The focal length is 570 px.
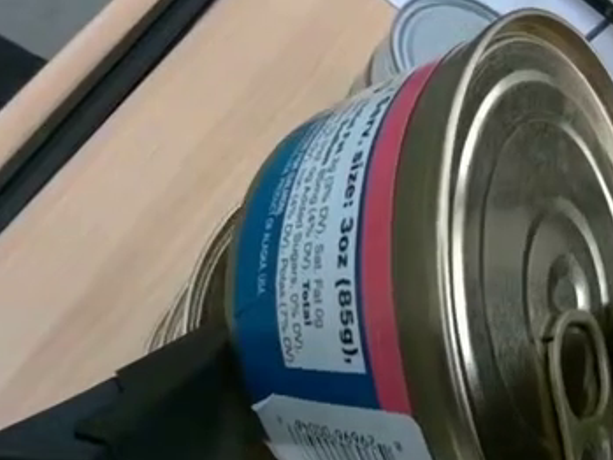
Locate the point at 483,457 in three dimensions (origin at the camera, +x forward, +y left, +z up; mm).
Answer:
(72, -23, -30)

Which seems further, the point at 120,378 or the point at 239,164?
the point at 239,164

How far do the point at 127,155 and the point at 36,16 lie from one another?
1.050 meters

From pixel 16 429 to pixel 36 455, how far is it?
1.6cm

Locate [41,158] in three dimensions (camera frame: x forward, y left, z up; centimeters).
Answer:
(29.8, 12.7, 3.5)

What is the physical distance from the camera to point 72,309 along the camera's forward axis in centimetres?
26.6

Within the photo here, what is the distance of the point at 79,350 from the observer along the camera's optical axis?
26.2 centimetres

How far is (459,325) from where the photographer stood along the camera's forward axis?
0.068 meters

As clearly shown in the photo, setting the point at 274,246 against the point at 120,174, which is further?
the point at 120,174

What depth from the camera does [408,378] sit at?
7.1 centimetres

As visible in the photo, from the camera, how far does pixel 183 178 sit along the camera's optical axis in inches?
11.90

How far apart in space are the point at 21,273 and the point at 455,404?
9.48 inches

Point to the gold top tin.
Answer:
(475, 246)

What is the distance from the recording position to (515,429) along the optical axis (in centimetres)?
7.7

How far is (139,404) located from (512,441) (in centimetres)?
4.9

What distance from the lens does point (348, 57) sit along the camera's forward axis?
364mm

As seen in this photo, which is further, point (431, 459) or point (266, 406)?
point (266, 406)

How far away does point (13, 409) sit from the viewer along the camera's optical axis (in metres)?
0.247
